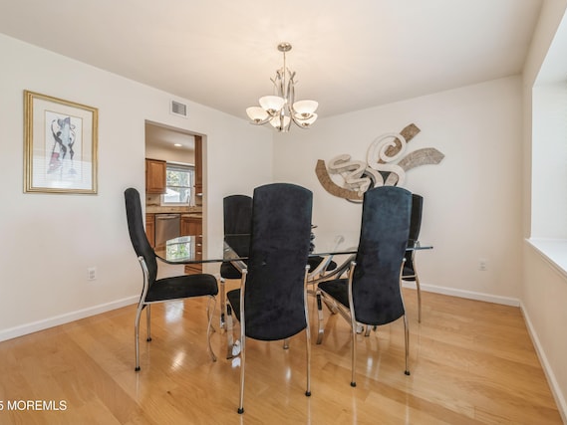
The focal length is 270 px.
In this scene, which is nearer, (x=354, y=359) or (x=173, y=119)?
(x=354, y=359)

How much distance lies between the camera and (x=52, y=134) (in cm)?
234

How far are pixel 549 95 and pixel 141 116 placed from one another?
3738mm

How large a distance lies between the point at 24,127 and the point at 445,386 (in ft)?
11.7

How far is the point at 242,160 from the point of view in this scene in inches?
163

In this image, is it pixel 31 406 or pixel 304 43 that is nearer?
pixel 31 406

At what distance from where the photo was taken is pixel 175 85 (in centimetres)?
296

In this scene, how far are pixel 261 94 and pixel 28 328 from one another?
10.4 feet

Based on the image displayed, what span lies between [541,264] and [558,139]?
97 cm

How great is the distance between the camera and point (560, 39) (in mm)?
1563

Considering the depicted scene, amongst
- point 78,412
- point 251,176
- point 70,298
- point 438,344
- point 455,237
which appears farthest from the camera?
point 251,176

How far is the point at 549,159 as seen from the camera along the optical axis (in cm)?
201

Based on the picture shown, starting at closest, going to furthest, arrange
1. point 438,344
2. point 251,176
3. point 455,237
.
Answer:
point 438,344, point 455,237, point 251,176

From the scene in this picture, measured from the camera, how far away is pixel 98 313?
2.61 meters

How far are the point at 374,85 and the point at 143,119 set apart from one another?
101 inches

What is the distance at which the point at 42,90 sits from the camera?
2294mm

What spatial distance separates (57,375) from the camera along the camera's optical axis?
1660mm

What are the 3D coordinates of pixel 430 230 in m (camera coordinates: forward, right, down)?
(3.19, 1.78, 0.22)

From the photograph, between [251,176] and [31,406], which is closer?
[31,406]

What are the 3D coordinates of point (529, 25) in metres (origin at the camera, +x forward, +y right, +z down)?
(1.94, 1.81, -1.37)

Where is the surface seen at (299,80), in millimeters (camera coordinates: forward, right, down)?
(2815, 170, -1401)

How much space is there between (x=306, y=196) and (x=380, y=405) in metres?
1.17

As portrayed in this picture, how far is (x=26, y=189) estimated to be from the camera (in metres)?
2.21
